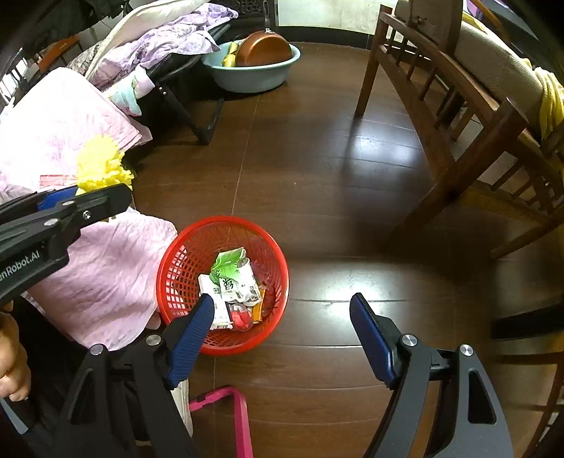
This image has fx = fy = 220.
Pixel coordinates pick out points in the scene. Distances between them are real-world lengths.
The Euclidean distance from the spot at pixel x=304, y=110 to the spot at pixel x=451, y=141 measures 0.613 m.
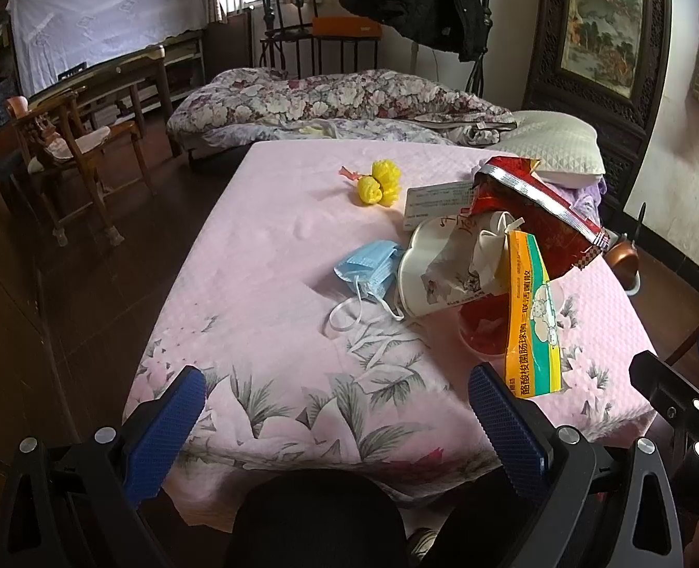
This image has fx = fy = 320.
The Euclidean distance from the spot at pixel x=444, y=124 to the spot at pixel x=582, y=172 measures 0.633 m.
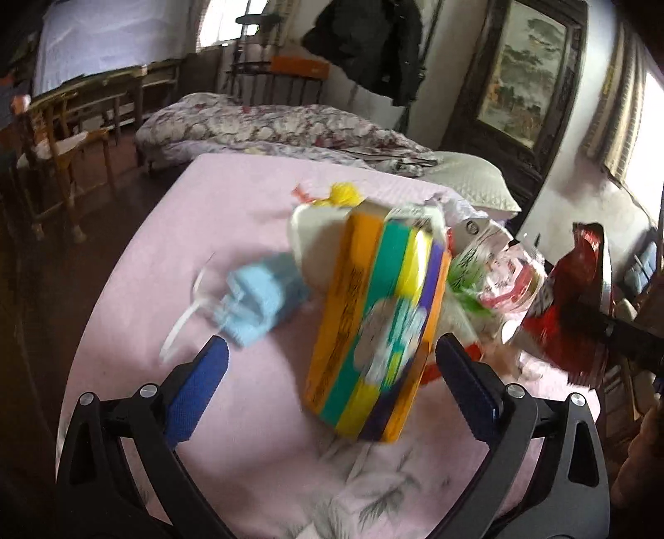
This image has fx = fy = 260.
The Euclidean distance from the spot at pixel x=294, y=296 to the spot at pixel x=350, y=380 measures 0.068 m.
